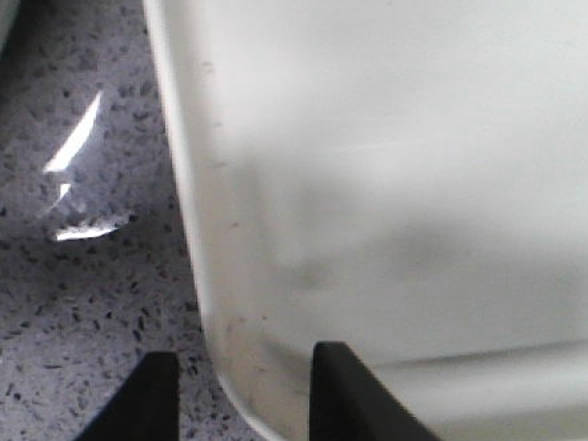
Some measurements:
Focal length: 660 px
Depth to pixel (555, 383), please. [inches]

5.6 in

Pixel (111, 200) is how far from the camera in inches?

5.3 in

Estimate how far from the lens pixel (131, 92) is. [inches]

5.1 in

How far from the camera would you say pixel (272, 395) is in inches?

5.4 in

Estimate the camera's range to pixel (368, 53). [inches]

5.0 in

